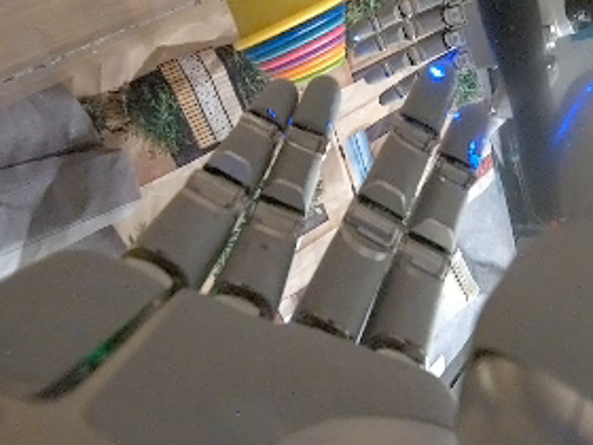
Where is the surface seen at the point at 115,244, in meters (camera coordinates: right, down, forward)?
(-0.233, 0.026, 0.657)

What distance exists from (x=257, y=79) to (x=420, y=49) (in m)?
0.367

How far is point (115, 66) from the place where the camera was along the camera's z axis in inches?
25.70

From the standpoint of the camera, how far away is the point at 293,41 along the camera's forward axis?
307 mm

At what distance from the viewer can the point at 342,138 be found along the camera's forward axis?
844mm

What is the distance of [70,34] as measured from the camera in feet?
0.976

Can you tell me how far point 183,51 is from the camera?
70.1cm

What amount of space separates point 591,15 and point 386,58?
194 millimetres

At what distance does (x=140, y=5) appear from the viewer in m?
0.307

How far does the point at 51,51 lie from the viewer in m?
0.335

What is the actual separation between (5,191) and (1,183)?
0.034 feet

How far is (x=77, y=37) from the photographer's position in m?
0.318

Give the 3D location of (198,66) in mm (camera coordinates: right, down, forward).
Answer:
(-139, -213, 710)

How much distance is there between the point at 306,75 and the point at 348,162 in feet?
1.755

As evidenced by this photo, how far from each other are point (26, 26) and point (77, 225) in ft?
1.526

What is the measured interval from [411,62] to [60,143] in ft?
1.485

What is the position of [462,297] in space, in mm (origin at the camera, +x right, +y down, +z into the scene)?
(393, 162, 1064)

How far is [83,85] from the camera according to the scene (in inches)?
24.98
